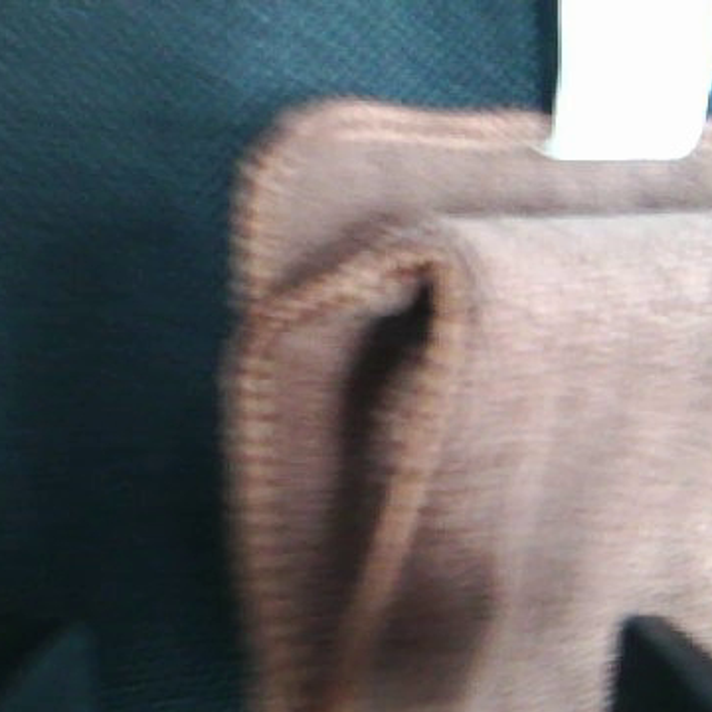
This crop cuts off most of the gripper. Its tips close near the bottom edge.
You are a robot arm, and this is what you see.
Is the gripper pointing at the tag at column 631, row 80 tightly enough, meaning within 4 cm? No.
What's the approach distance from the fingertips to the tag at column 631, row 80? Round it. About 3 in.
